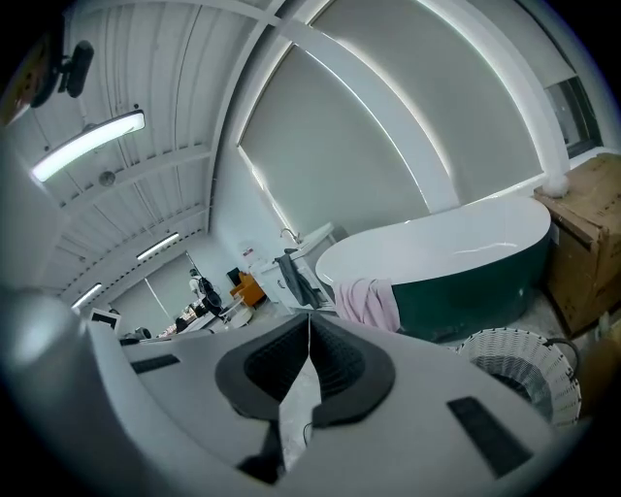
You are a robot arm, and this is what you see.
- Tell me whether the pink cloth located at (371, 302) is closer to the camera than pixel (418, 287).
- no
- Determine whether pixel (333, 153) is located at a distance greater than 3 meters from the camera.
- no
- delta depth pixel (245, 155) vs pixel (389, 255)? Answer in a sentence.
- The front-to-back separation from pixel (389, 255) back to pixel (245, 155) is 0.799 meters.
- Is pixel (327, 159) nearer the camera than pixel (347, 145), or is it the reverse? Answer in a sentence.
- Weighing pixel (327, 159) against pixel (347, 145) for camera distance, the nearer is pixel (347, 145).
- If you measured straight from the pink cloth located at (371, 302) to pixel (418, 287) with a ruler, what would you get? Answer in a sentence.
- Measured in 3D, the distance from the pink cloth located at (371, 302) to pixel (418, 287) is 0.186 meters.
